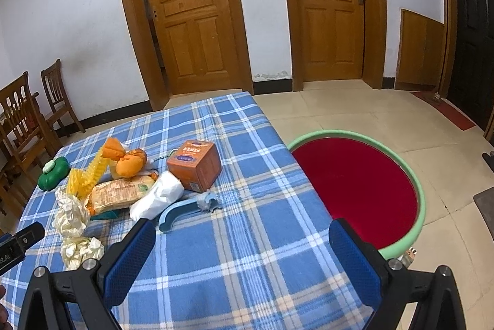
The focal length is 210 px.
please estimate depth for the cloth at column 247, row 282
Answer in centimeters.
I'd estimate 16.2 cm.
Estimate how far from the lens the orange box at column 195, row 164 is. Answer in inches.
About 9.0 in from the camera.
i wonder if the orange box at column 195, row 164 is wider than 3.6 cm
yes
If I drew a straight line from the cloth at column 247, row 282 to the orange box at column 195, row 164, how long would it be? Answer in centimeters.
About 13.3 cm, straight-line.
